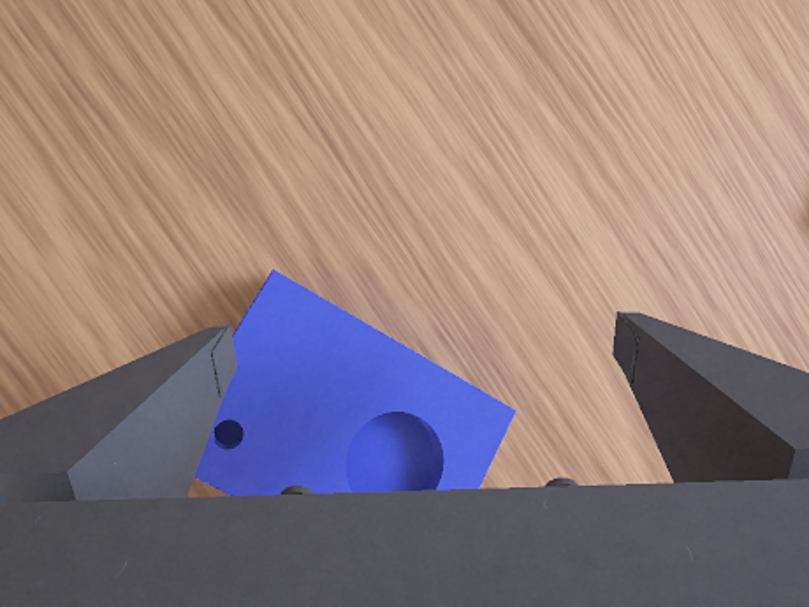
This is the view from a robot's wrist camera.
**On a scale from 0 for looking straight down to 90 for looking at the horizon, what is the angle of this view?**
approximately 16 deg

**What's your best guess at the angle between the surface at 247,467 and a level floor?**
approximately 0 deg

